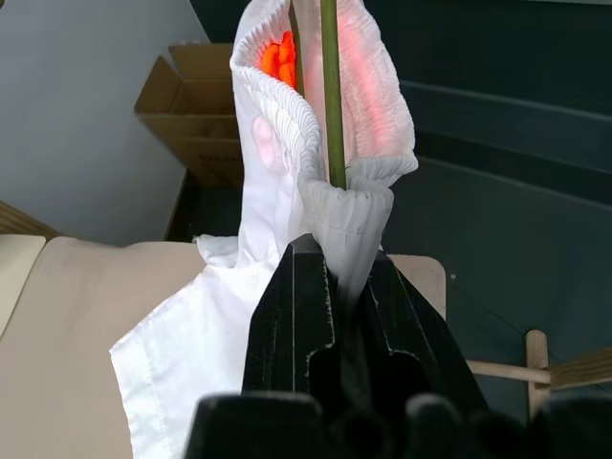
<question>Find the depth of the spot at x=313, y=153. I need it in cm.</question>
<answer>9.0 cm.</answer>
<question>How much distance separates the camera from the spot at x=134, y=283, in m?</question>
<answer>0.380 m.</answer>
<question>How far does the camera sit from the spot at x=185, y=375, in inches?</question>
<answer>12.6 in.</answer>
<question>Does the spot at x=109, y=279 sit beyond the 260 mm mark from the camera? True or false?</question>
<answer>True.</answer>
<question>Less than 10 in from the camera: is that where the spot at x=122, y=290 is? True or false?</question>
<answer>False.</answer>
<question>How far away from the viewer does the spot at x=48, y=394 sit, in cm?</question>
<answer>34.6 cm.</answer>
